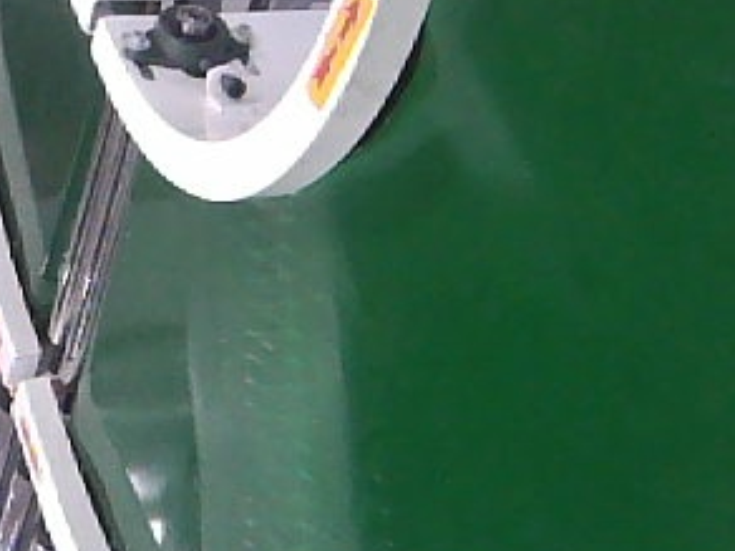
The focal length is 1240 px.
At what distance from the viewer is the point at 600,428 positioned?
0.564m

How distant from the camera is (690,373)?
0.511 m

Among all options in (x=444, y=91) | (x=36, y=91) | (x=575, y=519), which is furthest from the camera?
(x=36, y=91)

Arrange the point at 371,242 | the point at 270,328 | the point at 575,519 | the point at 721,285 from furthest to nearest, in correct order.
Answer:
1. the point at 270,328
2. the point at 371,242
3. the point at 575,519
4. the point at 721,285

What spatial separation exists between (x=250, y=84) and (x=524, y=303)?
404 millimetres

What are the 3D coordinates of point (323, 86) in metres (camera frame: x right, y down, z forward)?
(-0.024, -0.101, 0.669)

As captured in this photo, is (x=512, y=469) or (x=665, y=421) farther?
(x=512, y=469)

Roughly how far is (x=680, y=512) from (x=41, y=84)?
94.0 centimetres

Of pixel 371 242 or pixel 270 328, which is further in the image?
pixel 270 328

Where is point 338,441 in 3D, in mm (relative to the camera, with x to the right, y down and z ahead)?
(-18, 105, 788)

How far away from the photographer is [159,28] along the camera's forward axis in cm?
95.3

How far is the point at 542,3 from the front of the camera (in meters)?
0.564

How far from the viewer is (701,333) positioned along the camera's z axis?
50.4 centimetres

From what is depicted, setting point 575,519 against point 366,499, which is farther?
point 366,499

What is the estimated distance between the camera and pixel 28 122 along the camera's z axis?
134.5cm

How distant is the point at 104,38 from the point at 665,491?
60.5cm

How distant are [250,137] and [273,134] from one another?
28mm

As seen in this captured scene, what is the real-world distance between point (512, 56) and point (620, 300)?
12.9 cm

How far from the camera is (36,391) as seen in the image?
1.338 meters

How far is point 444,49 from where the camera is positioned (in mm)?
634

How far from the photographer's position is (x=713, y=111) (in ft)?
1.591

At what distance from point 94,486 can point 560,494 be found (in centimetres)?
78.2

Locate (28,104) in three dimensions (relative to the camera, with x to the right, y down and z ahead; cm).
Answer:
(-36.2, -18.3, 133.8)
